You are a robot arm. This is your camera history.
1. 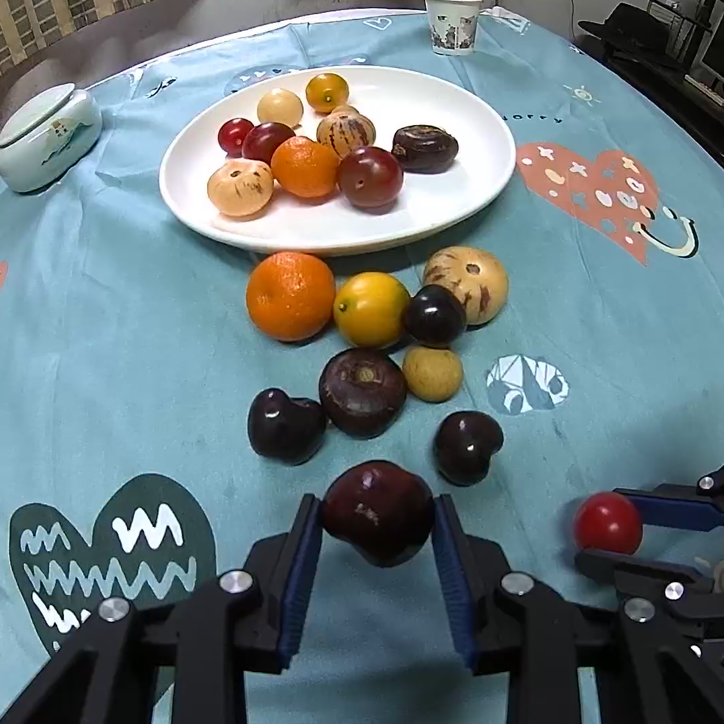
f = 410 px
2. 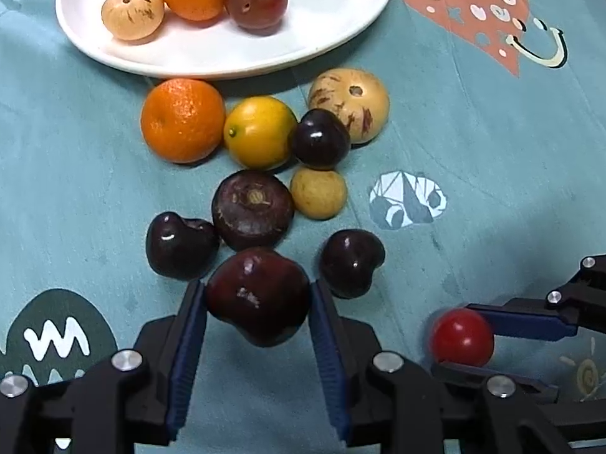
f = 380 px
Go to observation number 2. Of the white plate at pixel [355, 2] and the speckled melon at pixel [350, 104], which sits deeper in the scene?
the white plate

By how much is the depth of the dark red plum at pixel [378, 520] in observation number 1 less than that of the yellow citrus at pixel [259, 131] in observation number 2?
7.4 cm

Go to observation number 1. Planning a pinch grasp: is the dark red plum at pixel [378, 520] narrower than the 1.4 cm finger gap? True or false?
false

